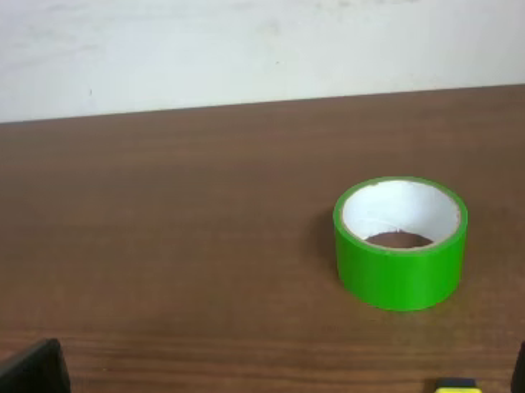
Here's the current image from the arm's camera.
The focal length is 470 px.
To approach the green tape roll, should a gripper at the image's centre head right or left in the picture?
right
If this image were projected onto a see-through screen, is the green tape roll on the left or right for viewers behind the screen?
left
